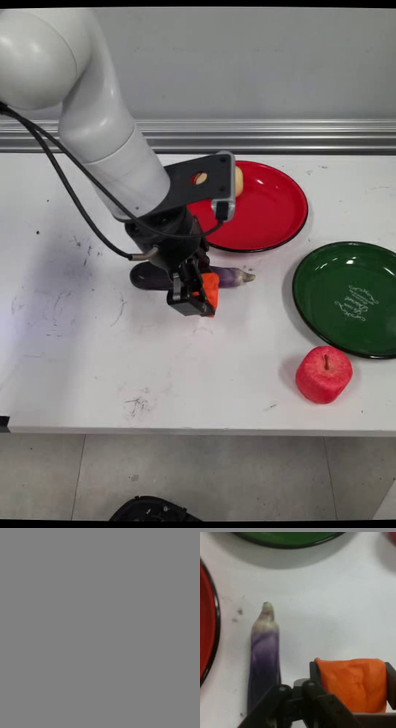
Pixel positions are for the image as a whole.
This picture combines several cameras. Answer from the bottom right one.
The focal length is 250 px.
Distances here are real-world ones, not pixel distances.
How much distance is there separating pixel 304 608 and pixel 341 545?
0.09 m

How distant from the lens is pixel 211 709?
0.28 metres

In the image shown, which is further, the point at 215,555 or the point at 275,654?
the point at 215,555

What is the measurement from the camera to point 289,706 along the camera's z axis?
128 mm

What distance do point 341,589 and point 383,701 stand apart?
0.16 metres

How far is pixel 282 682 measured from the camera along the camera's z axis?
0.906 feet

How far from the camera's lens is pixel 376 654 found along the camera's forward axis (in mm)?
275

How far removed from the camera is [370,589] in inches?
11.25

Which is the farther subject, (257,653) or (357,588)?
(357,588)

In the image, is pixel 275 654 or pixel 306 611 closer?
pixel 275 654

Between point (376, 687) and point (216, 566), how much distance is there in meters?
0.23

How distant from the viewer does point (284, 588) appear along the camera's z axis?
0.959ft

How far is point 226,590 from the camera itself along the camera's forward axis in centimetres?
29.6

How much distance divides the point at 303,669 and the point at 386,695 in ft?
0.44

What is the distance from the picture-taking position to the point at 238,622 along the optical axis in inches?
11.41

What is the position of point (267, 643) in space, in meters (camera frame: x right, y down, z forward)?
(-0.031, 0.014, 0.257)

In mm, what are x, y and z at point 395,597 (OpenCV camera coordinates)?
(113, -38, 283)
